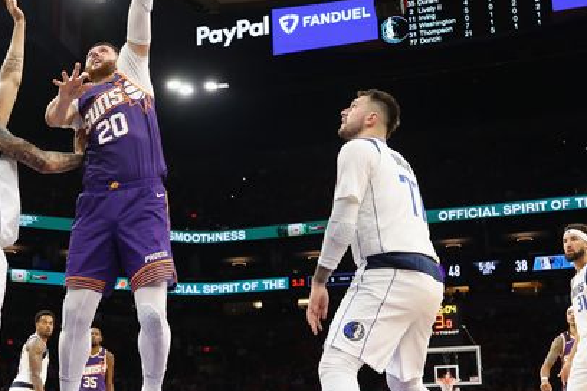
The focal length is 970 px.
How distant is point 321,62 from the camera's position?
28.0m

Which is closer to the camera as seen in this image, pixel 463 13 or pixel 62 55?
pixel 463 13

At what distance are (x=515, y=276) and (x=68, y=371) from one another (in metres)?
27.4

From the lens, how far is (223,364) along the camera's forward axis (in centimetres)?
3586

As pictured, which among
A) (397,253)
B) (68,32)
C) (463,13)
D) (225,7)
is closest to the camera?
(397,253)

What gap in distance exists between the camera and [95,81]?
6.15 m

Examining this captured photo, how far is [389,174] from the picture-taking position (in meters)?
5.21

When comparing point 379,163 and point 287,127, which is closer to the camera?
point 379,163

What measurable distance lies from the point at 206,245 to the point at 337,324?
31662 millimetres

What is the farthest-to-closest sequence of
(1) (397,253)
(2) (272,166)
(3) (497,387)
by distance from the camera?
(2) (272,166)
(3) (497,387)
(1) (397,253)

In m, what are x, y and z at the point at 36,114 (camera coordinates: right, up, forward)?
(-8.73, 2.76, 32.52)

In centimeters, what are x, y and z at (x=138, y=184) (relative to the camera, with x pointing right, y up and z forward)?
(-92, 6, 575)

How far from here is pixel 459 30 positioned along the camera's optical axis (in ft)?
69.7

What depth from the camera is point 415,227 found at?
5.22 meters

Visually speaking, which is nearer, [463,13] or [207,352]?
[463,13]

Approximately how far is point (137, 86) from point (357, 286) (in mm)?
2010

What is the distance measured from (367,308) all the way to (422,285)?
0.32 m

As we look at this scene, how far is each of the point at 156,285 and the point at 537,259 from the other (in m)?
27.3

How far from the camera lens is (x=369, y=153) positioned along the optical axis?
5165 millimetres

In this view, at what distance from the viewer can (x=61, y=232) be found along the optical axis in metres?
33.8

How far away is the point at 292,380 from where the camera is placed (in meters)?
34.1

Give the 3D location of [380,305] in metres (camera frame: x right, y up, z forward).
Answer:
(0.43, -0.55, 4.98)

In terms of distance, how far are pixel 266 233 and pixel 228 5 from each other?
82.1 ft
